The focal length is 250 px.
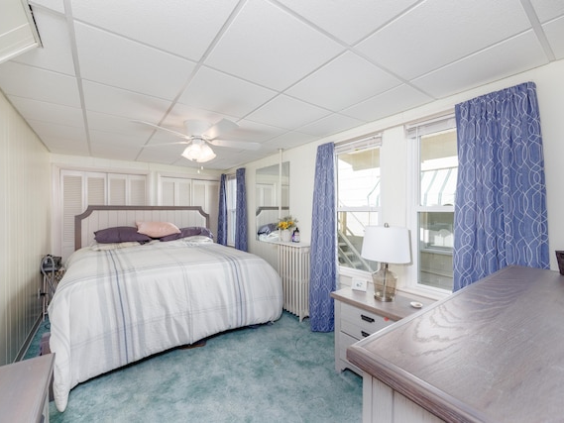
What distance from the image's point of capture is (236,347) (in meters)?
2.45

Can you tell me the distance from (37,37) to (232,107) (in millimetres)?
1259

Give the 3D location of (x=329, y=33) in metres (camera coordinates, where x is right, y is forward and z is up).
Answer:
(0.24, 1.32, 0.91)

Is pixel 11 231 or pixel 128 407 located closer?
pixel 128 407

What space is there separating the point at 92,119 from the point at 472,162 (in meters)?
3.31

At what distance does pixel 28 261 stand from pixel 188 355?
1946 millimetres

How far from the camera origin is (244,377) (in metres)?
2.01

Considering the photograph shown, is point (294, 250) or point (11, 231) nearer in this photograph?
point (11, 231)

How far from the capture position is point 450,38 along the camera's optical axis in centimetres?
138

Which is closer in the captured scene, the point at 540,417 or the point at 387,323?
the point at 540,417

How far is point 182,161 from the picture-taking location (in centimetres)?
446

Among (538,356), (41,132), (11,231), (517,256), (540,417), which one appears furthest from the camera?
(41,132)

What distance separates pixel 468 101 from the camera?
6.27 ft

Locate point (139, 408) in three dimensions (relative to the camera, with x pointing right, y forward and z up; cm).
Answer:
(-97, 167, -133)

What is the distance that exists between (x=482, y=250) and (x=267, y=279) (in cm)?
199

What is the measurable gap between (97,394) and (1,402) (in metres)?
1.29

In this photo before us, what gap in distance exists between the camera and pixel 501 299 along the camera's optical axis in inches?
35.6

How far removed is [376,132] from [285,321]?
234 centimetres

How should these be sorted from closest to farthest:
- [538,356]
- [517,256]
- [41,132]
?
[538,356]
[517,256]
[41,132]

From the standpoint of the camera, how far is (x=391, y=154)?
249cm

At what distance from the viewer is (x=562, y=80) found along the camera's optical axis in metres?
1.62

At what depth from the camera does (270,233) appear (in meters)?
3.97

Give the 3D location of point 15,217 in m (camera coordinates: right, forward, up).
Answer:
(-2.30, 2.08, -0.05)
